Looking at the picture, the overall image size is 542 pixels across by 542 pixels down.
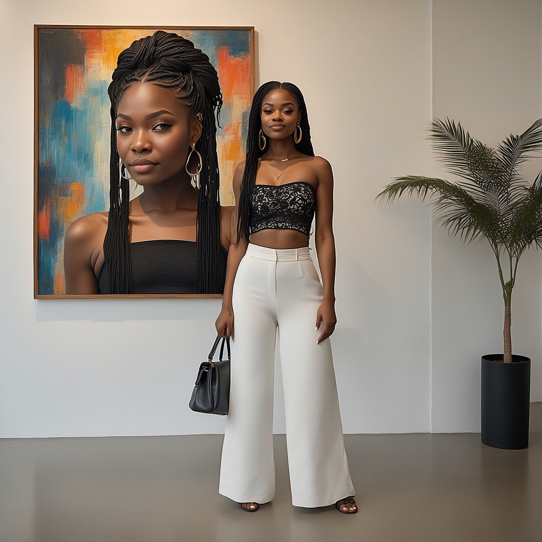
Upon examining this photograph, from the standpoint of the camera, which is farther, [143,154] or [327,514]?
[143,154]

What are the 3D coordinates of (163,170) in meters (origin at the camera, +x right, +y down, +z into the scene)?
(-0.70, -0.65, 3.37)

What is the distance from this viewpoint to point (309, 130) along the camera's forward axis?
2594 millimetres

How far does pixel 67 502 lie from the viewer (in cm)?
255

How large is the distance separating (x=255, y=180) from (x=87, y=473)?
6.17 feet

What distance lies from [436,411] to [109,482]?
2.17m

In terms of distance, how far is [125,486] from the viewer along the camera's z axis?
2732mm

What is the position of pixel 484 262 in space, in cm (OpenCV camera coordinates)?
(148, -6, 359)

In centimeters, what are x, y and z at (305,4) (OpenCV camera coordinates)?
(23, -178, 347)

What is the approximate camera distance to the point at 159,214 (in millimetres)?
3430

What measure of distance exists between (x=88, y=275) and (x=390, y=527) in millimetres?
2367

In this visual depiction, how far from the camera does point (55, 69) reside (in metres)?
3.39

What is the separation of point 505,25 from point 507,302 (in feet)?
6.24

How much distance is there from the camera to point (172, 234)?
3432 millimetres

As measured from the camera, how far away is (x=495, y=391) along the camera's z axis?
3.26 m

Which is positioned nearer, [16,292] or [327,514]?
[327,514]

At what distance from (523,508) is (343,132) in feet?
7.96

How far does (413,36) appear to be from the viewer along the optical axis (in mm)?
3520

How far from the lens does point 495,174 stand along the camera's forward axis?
3262mm

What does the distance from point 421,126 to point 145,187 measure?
1.91 metres
